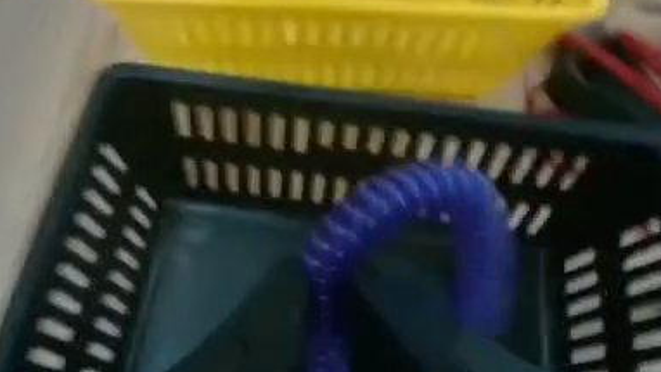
1. How far from the camera would you say point (367, 130) is? Give it in centimetres.
15.1 centimetres
2. I need to know if point (641, 333) is closer than 25 centimetres to the camera. Reply YES or NO.
YES
3. Estimate how far from the lens point (653, 141) is. Give it in centimetres.
14.1 centimetres
4. From where this photo was taken, how far away is point (275, 224)? Give it in centimetres.
18.5 centimetres
5. What distance is point (563, 144) from the camera at? Give it in centimetres.
14.9 centimetres
